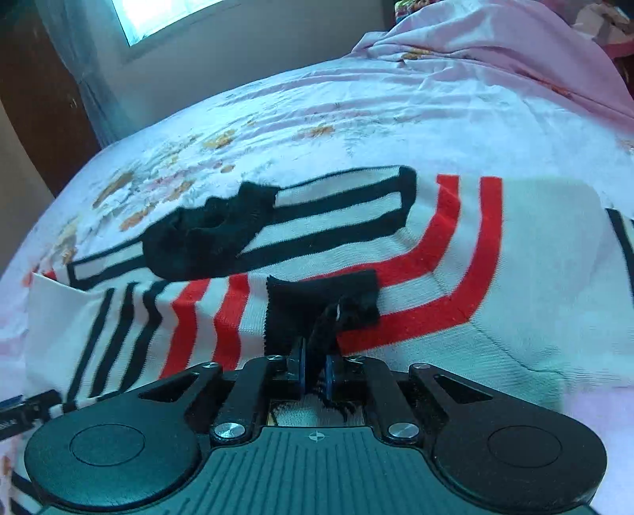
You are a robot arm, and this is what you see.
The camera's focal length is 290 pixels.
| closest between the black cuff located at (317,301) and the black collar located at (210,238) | black cuff |
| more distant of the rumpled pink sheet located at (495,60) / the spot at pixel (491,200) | rumpled pink sheet located at (495,60) |
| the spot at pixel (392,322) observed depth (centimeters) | 16 |
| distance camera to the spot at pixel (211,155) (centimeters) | 41 |
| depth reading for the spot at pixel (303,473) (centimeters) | 5 |
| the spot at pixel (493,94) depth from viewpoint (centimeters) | 35 |
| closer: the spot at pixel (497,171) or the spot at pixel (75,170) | spot at pixel (497,171) |
